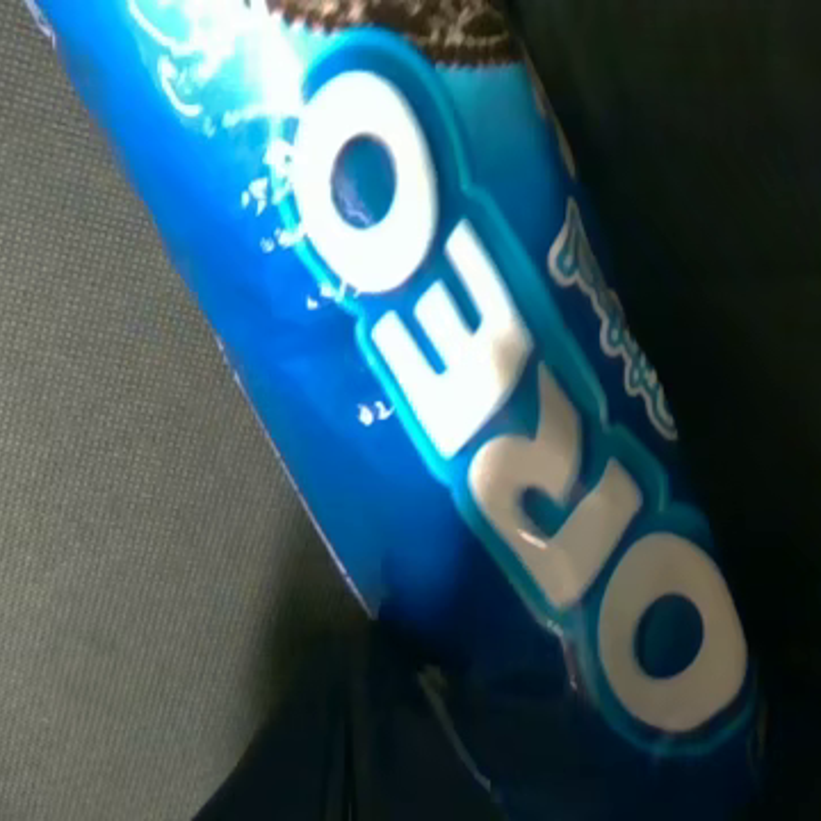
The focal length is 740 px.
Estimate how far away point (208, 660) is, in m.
0.117
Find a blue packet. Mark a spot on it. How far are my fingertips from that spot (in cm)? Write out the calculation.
Where the fingertips would meet: at (336, 679), depth ≈ 9.5 cm
Blue packet: at (340, 147), depth ≈ 7.1 cm
Forward = object depth - fingertip depth = 7.1 - 9.5 = -2.4 cm
Right of the fingertips ≈ 0.1 cm
Down from the fingertips ≈ -6.0 cm
Distance = sqrt(forward^2 + right^2 + down^2) = sqrt((-2.4)^2 + 0.1^2 + (-6.0)^2) = 6.5 cm
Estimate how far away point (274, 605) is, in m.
0.118
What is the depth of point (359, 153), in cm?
7.1
